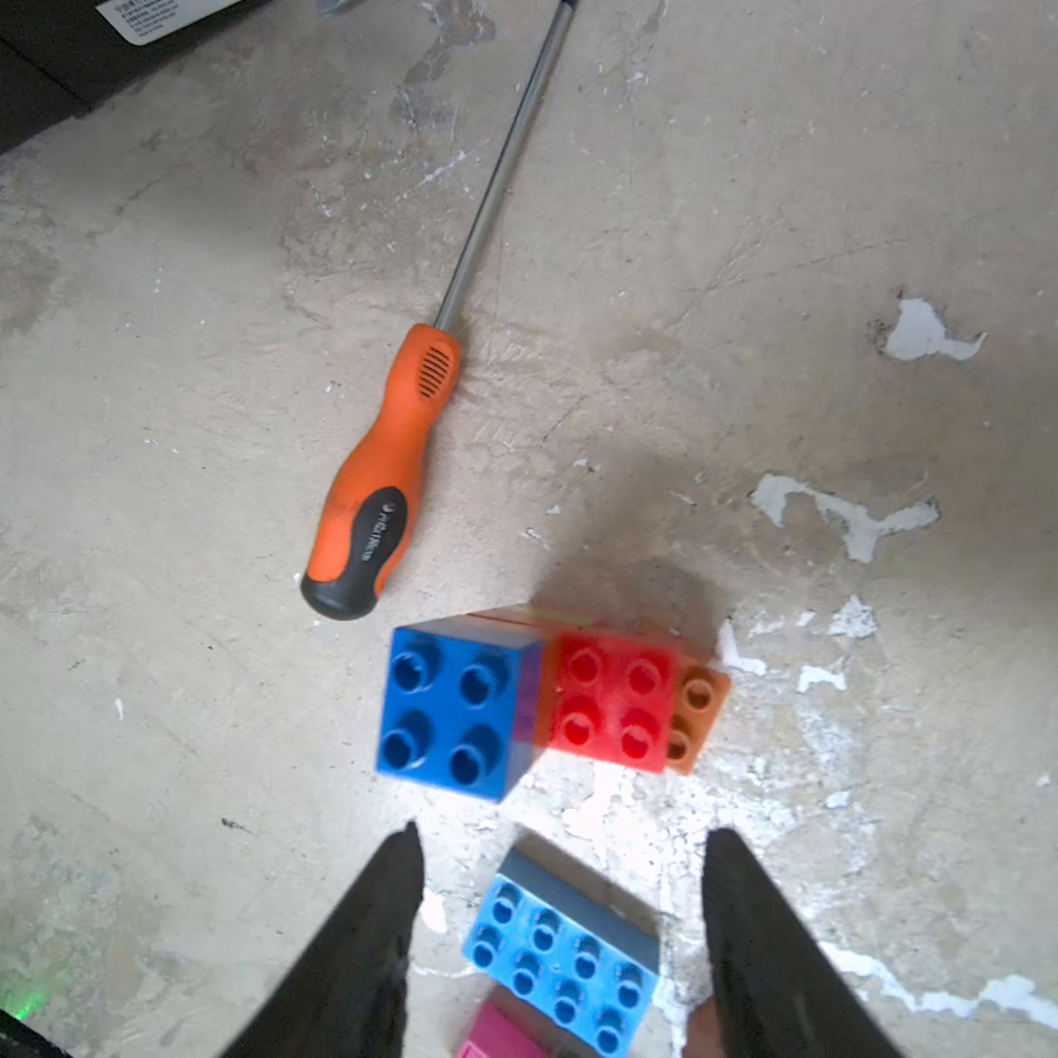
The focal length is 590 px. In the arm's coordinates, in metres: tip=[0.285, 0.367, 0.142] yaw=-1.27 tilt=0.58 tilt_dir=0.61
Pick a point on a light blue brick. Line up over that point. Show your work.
Light blue brick: at (561, 962)
Where the gripper would land: (610, 745)
Error right in the picture: about -0.021 m
Error up in the picture: about -0.079 m
Picture right, in the arm's axes = (cos(yaw), sin(yaw)) = (cos(-1.27), sin(-1.27)) = (0.296, -0.955)
Picture up, in the arm's axes = (-sin(yaw), cos(yaw)) = (0.955, 0.296)
Move = error right * picture right + error up * picture up = -0.021 * (0.296, -0.955) + (-0.079) * (0.955, 0.296) = (-0.082, -0.003) m
Target = tip + move = (0.285, 0.367) + (-0.082, -0.003) = (0.203, 0.364) m
Length of the move = sqrt((-0.082)^2 + (-0.003)^2) = 0.082 m
Lined up before moving (within 0.02 m)? 0.082 >= 0.02, so no
